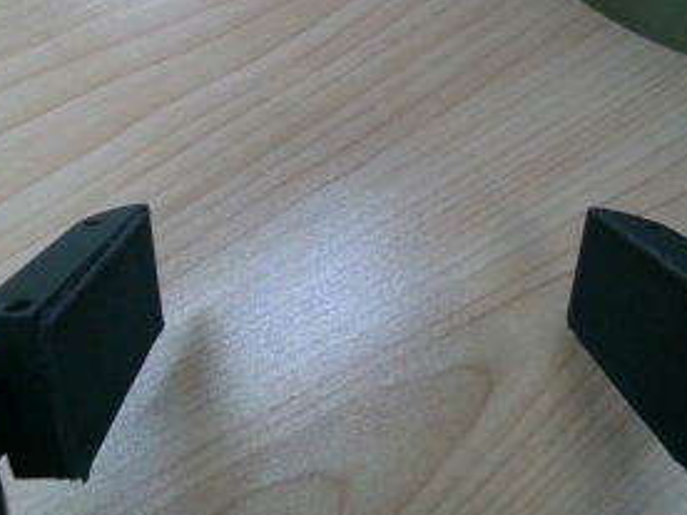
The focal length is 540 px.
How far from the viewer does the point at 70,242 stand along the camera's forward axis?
0.08m

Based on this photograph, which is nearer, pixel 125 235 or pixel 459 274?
pixel 125 235

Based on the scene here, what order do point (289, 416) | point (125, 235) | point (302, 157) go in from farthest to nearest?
point (302, 157), point (289, 416), point (125, 235)

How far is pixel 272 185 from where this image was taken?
0.13 metres

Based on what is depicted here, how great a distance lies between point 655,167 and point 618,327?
6.5 cm

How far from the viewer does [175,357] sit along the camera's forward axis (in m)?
0.11

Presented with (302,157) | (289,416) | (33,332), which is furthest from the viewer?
(302,157)

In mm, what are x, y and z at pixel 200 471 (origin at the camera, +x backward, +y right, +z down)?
(-104, -28, 41)

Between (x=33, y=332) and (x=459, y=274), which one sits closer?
(x=33, y=332)

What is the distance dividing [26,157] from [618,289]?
0.448ft

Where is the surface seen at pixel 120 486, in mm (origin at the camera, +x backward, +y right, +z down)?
(-102, -43, 44)

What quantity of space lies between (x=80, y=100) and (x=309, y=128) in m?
0.06

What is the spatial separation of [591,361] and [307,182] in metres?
0.07

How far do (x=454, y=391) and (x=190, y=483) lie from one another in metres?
0.06

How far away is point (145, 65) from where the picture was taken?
14.7cm

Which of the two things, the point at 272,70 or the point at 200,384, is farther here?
the point at 272,70

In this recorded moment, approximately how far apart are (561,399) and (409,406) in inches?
1.22

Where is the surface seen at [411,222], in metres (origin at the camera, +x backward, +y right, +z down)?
(-0.127, 0.016, -0.008)

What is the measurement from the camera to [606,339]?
3.65 inches

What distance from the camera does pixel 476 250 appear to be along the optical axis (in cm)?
12.5

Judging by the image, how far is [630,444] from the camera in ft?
0.35

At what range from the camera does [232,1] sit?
6.24 inches

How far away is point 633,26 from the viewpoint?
153 millimetres
